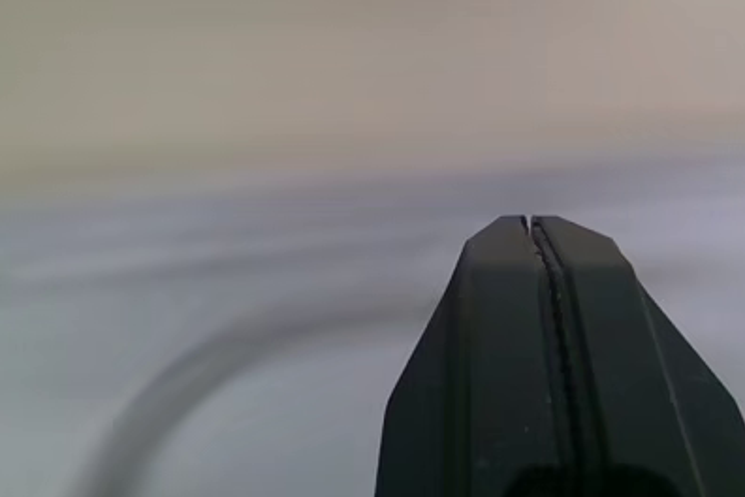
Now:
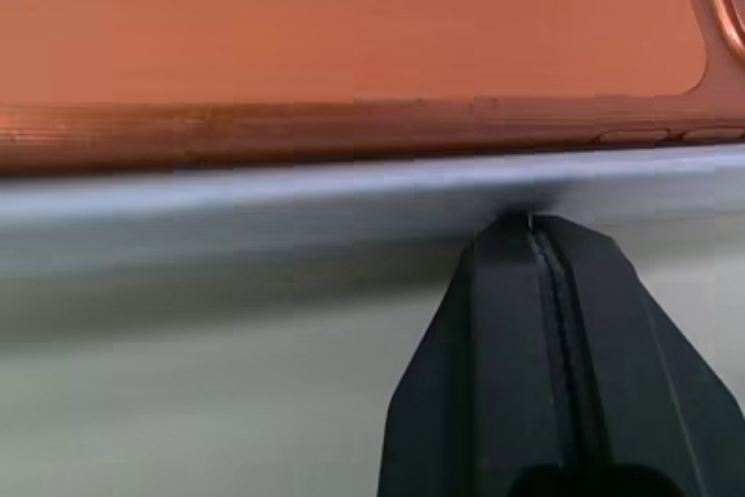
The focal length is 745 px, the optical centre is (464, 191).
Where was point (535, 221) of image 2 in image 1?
on the gripper
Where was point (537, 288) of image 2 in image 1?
on the gripper
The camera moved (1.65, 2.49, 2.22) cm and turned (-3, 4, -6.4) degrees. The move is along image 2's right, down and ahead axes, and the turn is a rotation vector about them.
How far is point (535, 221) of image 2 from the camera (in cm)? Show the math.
Same point in image 1: it moves with the camera, so can't triangulate
Estimated depth ≈ 8.4 cm
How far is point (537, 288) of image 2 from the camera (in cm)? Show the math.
Same point in image 1: it moves with the camera, so can't triangulate
Estimated depth ≈ 7.2 cm
